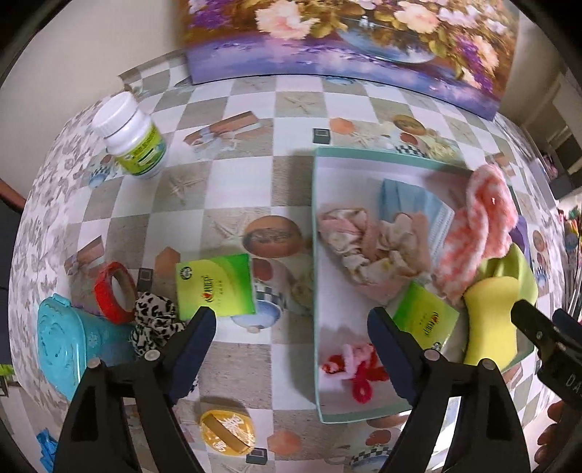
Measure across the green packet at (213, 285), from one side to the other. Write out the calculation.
Physical size ≈ 4.5 cm
Edges: (210, 258), (217, 316)
Size in the image = sqrt((217 - 210)^2 + (316 - 258)^2) = 58 px
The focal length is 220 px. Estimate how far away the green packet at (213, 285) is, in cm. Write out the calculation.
Depth = focal length * physical size / size in the image = 220 * 4.5 / 58 = 17.1 cm
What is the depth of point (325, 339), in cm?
17.2
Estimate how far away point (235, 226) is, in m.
0.202
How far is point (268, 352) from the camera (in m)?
0.172
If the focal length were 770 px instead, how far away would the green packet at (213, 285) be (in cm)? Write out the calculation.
Depth = focal length * physical size / size in the image = 770 * 4.5 / 58 = 59.7 cm
